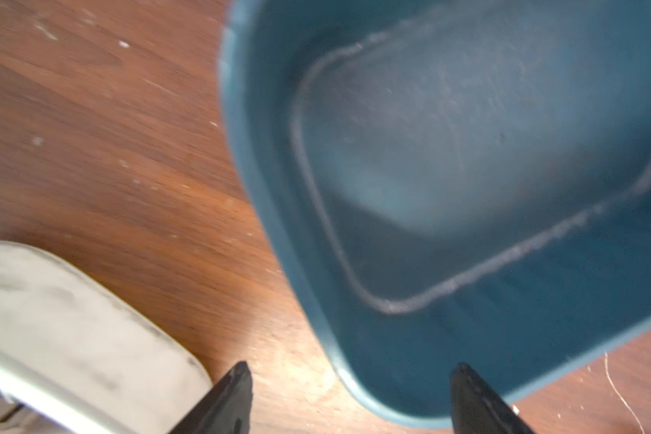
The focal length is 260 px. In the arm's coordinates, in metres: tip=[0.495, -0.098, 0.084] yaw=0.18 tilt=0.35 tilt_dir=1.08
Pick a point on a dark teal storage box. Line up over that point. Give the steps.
Dark teal storage box: pixel (481, 147)
Going straight down, the gripper lands at: (347, 357)
Offset right in the picture ~ 0.090 m
Offset up in the picture ~ 0.070 m
Picture right, in the arm's axes = (cos(yaw), sin(yaw)) = (cos(0.18), sin(0.18)) = (0.984, 0.179)
Picture up, in the arm's axes = (-sin(yaw), cos(yaw)) = (-0.179, 0.984)
Move = offset right * picture right + offset up * picture up = 0.090 * (0.984, 0.179) + 0.070 * (-0.179, 0.984) = (0.076, 0.085) m
Target = tip + move = (0.495, -0.098) + (0.076, 0.085) = (0.571, -0.013) m
Distance to move = sqrt(0.076**2 + 0.085**2) = 0.114 m
Lined up before the move (within 0.02 m)? 0.114 >= 0.02, so no
